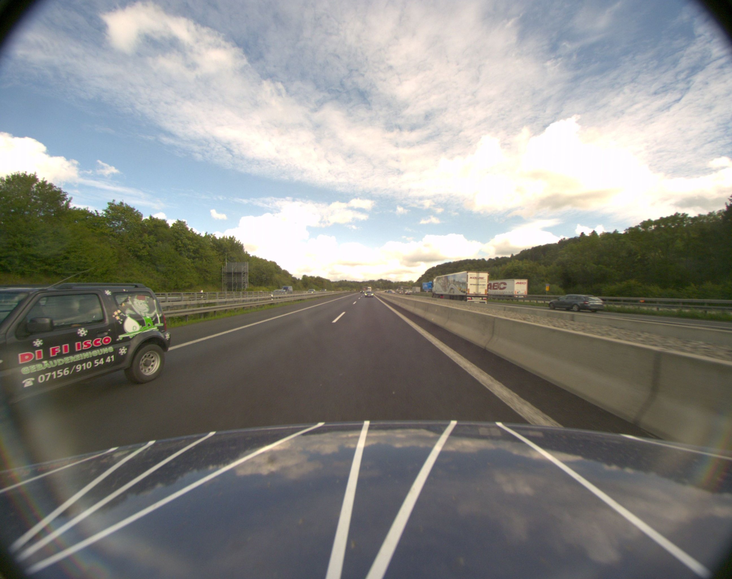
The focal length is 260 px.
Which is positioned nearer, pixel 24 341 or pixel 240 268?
pixel 24 341

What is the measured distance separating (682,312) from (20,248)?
179ft

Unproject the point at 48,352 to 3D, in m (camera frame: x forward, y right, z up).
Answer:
(3.18, -3.93, -0.75)

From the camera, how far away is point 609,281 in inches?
2421

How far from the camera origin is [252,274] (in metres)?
69.0

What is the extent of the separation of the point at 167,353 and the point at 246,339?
3.94 metres

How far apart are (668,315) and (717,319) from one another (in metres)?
2.60

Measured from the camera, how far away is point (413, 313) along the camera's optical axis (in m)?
16.3

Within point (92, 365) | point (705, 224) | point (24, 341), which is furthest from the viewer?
point (705, 224)

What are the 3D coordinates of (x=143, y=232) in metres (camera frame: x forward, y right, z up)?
(40.84, -35.60, 9.47)

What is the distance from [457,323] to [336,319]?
7715mm

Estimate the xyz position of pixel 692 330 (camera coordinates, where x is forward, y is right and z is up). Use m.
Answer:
(11.58, 14.65, -1.70)

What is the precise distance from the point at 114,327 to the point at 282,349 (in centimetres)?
384

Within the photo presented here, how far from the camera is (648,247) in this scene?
2636 inches

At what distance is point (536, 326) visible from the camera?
271 inches

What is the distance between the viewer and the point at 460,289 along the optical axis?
107 ft

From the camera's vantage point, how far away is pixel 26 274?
2446 centimetres

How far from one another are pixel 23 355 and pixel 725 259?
7901cm

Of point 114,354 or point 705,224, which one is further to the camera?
point 705,224

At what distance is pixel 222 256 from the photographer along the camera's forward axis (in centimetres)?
5968

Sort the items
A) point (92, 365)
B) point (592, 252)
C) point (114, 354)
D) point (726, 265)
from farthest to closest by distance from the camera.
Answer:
1. point (592, 252)
2. point (726, 265)
3. point (114, 354)
4. point (92, 365)

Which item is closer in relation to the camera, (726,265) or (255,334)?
(255,334)

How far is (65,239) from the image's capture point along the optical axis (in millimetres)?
27578
